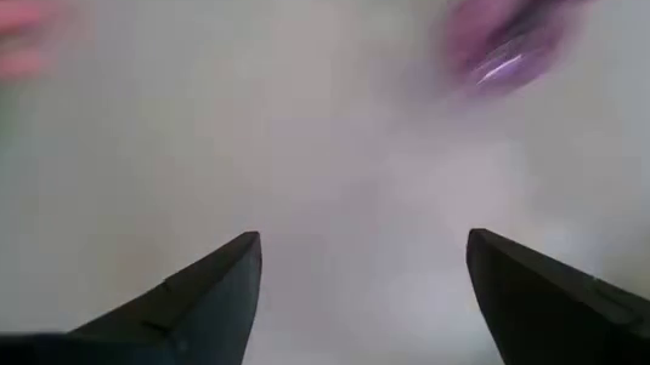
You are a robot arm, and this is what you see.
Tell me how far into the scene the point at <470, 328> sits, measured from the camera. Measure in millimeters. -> 239 mm.
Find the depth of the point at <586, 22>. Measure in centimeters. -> 23.4 cm.
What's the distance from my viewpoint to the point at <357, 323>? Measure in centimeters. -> 24.7 cm.
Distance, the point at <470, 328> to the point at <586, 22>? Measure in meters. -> 0.199 m.
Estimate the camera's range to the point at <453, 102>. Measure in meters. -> 0.244 m.
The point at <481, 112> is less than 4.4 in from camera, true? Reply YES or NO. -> NO.
